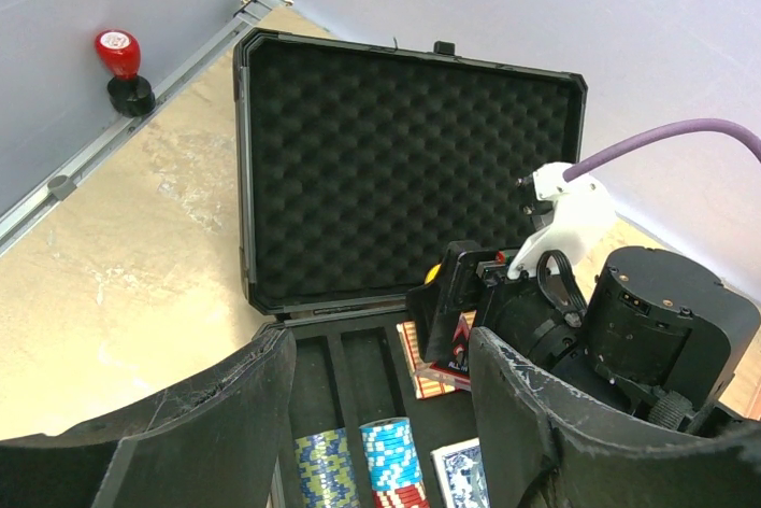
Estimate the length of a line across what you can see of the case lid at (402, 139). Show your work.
Actual span ≈ 21.2 cm
Endpoints: (382, 302), (413, 52)
Span in pixels = √((413 - 382)² + (302 - 52)²) = 252 px
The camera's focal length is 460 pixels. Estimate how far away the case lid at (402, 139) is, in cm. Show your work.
Depth = focal length × actual span / span in pixels = 460 × 21.2 / 252 = 38.7 cm
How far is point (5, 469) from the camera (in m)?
0.04
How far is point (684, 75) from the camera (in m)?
0.53
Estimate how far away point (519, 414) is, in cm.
8.7
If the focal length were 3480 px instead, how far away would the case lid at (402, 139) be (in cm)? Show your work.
Depth = focal length × actual span / span in pixels = 3480 × 21.2 / 252 = 292.8 cm
